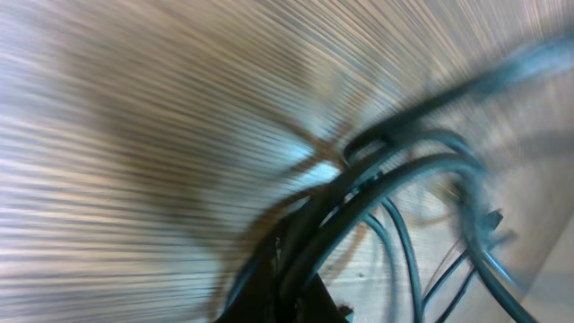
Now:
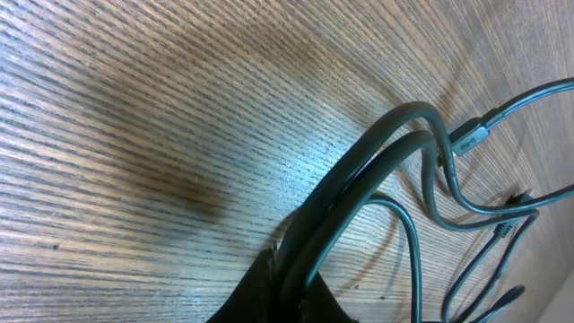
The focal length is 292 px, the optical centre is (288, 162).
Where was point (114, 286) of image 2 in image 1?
[25, 293]
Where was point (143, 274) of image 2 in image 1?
[63, 276]
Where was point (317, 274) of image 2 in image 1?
on the gripper
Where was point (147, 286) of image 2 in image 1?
[71, 289]
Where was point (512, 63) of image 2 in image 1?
[479, 16]
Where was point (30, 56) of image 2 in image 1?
out of view
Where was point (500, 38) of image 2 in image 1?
out of view
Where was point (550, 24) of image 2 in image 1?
out of view
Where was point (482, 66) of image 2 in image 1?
[444, 21]
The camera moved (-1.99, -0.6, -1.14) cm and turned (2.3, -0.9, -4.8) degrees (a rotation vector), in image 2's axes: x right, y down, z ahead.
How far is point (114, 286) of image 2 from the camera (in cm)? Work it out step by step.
Match in image 1: (25, 293)
Lens distortion: small
Corrected for the turn = (25, 293) rotated by (-2.3, 0.9, 4.8) degrees = (18, 283)
Shift in x = 18 − 114 = -96 px
Pixels from centre = 18 − 288 = -270 px
Depth = (focal length × move right − pixels from centre × move ahead) ÷ shift = (292 × (-1.99) − (-270) × (-1.14)) ÷ (-96) = (-581.08 − 307.8) ÷ (-96) = -888.88 ÷ (-96) = 9.3 cm
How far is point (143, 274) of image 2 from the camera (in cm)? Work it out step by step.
Match in image 1: (63, 276)
Lens distortion: small
Corrected for the turn = (63, 276) rotated by (-2.3, 0.9, 4.8) degrees = (58, 269)
Shift in x = 58 − 143 = -85 px
Pixels from centre = 58 − 288 = -230 px
Depth = (focal length × move right − pixels from centre × move ahead) ÷ shift = (292 × (-1.99) − (-230) × (-1.14)) ÷ (-85) = (-581.08 − 262.2) ÷ (-85) = -843.28 ÷ (-85) = 9.9 cm
